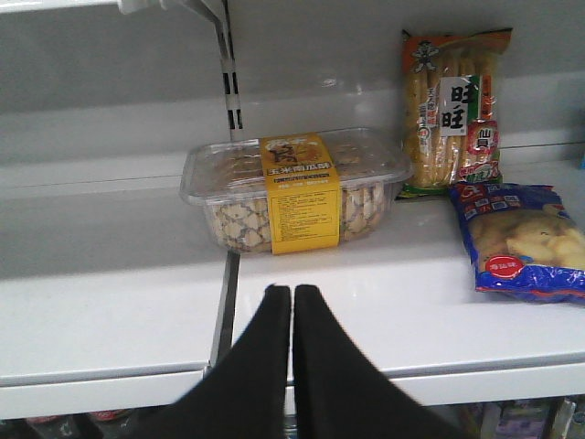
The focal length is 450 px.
closer one? the spot at pixel column 48, row 67 / the spot at pixel column 391, row 170 -> the spot at pixel column 391, row 170
Estimate the distance from the camera to the spot at pixel column 122, row 191. Report lengths in centimeters. No need to be exact. -> 66cm
dist the spot at pixel column 48, row 67 to the shelf seen at column 111, row 303 in centimeters? No need to be exact. -> 34cm
